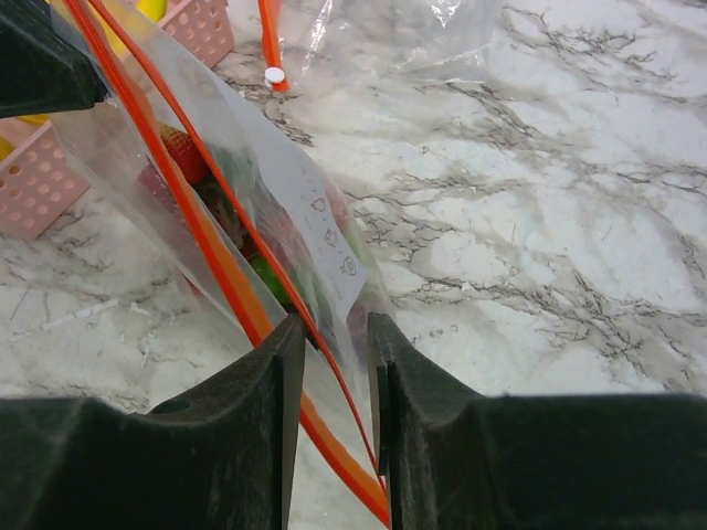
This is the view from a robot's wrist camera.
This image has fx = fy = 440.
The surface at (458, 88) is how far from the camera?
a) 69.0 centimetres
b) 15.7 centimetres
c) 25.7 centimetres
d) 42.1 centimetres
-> d)
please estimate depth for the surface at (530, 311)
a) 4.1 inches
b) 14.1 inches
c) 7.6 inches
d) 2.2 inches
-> b)
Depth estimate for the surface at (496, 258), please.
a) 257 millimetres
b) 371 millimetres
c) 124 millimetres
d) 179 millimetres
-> b)
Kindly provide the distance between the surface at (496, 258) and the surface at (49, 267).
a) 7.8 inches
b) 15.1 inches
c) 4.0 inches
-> b)
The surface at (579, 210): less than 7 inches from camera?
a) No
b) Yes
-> a)
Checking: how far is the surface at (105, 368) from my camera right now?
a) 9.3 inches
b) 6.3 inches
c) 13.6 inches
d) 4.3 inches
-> c)
